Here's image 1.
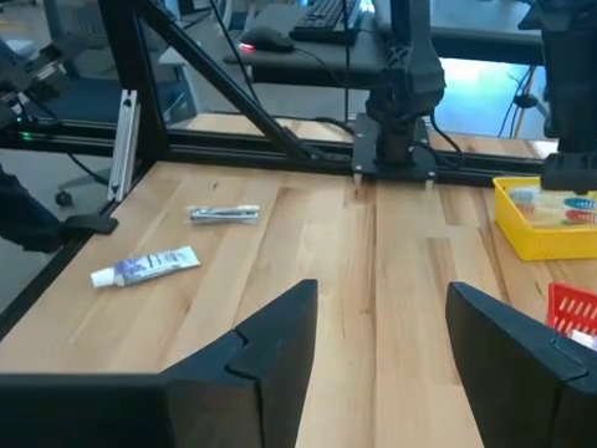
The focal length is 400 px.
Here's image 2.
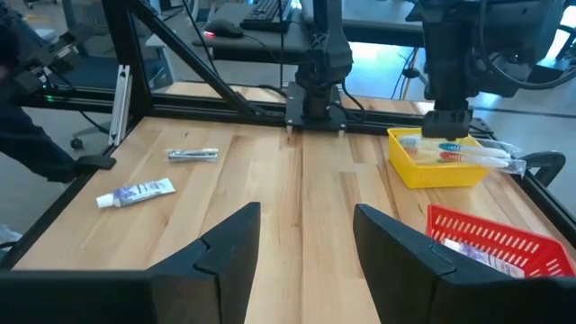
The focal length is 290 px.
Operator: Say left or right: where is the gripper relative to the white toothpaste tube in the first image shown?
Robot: right
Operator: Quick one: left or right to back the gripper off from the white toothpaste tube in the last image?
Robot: right
